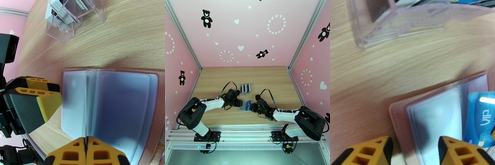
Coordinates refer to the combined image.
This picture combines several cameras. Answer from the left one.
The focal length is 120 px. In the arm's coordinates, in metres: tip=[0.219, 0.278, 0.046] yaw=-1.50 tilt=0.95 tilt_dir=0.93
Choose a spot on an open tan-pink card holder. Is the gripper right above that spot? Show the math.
Open tan-pink card holder: at (162, 89)
Going straight down, the gripper lands at: (109, 132)
Gap right in the picture ~ 0.053 m
Gap up in the picture ~ 0.043 m
Picture right, in the arm's axes = (cos(yaw), sin(yaw)) = (cos(-1.50), sin(-1.50)) = (0.071, -0.997)
Picture up, in the arm's axes = (-sin(yaw), cos(yaw)) = (0.997, 0.071)
Move = gap right * picture right + gap up * picture up = 0.053 * (0.071, -0.997) + 0.043 * (0.997, 0.071) = (0.047, -0.050) m
Target = tip + move = (0.219, 0.278) + (0.047, -0.050) = (0.266, 0.228) m
Distance to move = sqrt(0.047**2 + (-0.050)**2) = 0.069 m
Lined up (within 0.02 m)? 0.069 >= 0.02, so no
